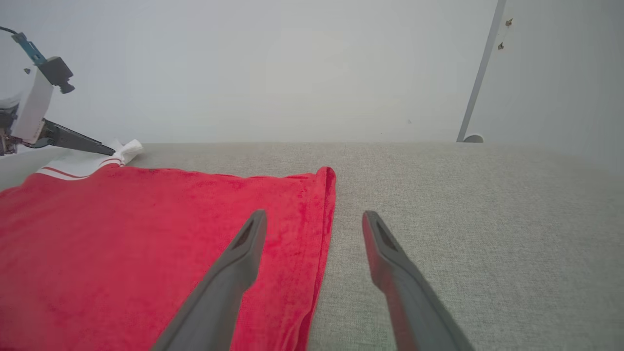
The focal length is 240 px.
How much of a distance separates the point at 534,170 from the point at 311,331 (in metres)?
0.290

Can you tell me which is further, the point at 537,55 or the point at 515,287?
the point at 537,55

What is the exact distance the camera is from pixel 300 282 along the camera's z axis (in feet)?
0.556

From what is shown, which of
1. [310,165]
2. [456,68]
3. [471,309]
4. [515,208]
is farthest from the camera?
[456,68]

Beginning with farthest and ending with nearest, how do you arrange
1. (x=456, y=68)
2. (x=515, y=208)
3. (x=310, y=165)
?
(x=456, y=68)
(x=310, y=165)
(x=515, y=208)

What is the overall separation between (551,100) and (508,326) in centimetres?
55.5

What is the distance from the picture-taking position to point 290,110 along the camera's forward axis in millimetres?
497

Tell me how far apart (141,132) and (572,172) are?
2.536 ft

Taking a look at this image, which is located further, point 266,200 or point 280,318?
point 266,200

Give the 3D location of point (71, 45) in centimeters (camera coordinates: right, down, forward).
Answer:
(-49.0, -26.4, 46.1)

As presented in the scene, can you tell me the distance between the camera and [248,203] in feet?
0.794

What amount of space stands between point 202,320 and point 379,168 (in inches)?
9.53

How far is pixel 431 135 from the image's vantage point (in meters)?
0.489

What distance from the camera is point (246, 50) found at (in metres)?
0.439

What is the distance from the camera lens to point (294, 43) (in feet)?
1.387

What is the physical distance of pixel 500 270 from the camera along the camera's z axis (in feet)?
0.553

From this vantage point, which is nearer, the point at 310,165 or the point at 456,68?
the point at 310,165

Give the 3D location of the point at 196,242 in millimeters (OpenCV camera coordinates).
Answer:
(-101, 59, 208)

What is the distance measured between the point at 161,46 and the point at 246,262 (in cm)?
53.0

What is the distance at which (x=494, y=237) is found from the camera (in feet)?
0.628

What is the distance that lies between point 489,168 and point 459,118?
23.9 cm

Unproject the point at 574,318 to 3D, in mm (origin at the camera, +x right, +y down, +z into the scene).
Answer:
(166, 91, 140)

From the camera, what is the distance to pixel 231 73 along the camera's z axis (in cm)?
46.6
